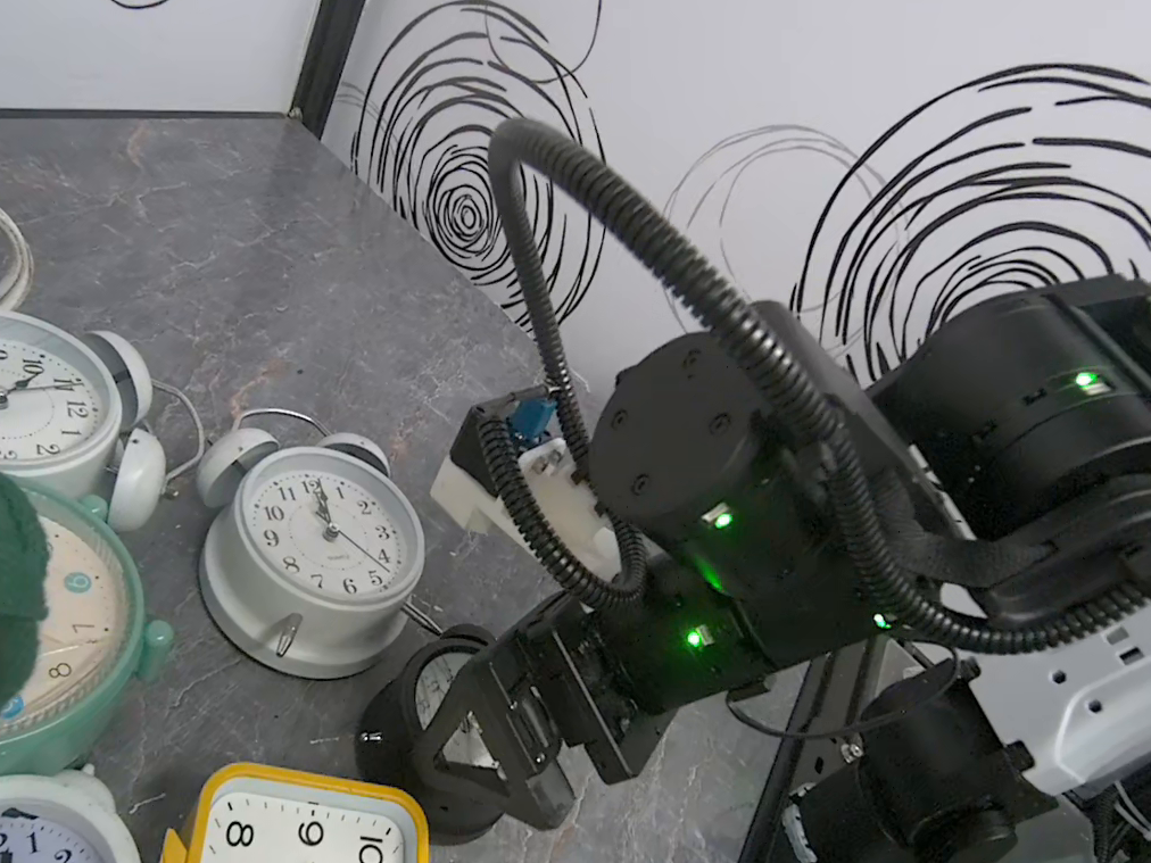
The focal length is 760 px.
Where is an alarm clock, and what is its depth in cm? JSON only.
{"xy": [313, 545], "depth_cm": 39.8}
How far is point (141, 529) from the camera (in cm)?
40.2
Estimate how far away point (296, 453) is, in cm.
41.6
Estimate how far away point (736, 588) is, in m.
0.226
